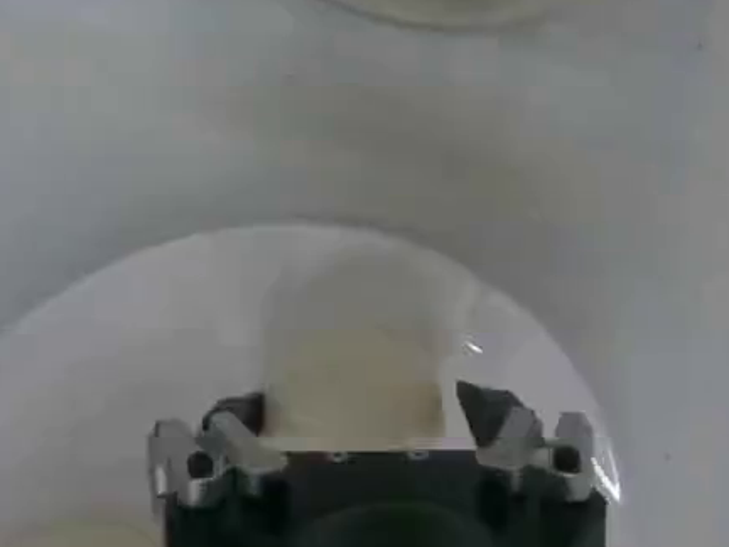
* **the bao near (356, 357) z-depth (centimeters):** 23.2
* **spatial distance the bao near (356, 357) to point (483, 308) (centimeters):** 6.4
* **nearer the camera, point (22, 406) or point (547, 375):** point (22, 406)
* **which farther point (550, 304) vs point (122, 333):** point (550, 304)
* **estimated depth of point (297, 137) (centimeters):** 23.7
* **farther one between point (483, 308) and point (117, 223):** point (483, 308)
* **true distance point (547, 375) to point (550, 304) (centimeters):** 3.5
